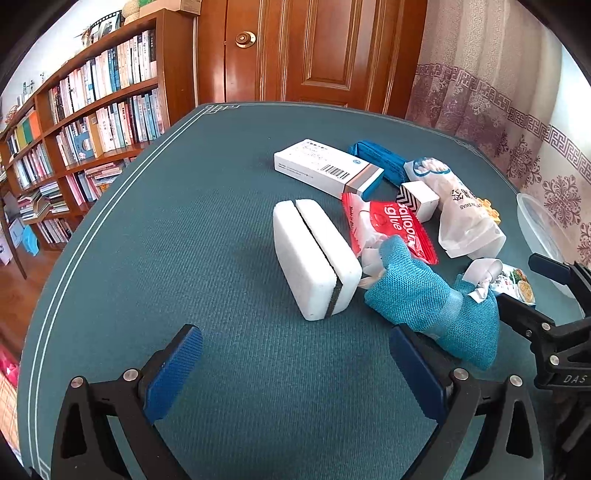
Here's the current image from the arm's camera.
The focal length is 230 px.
Question: What is the depth value of the surface at <303, 445> (centimeters)? Just the number.
Answer: 8.6

Question: How much farther away does the surface at <331, 102> sit than the surface at <232, 187> (centimeters)? Just the number.
Answer: 51.2

Question: Determine whether the surface at <207, 308> is located at a distance greater than 20 centimetres from the camera. (yes/no)
Answer: no

Question: How far off is the surface at <209, 97> from whoever took this picture (centimeters)? Just the number.
Answer: 68.8

Question: distance from the surface at <432, 277> to the surface at <362, 348> (centimeters)? Just the number.
Answer: 5.8

Question: Work out how far the surface at <432, 277> is from the camera's viewpoint. [centimeters] Just the number.
Answer: 11.0

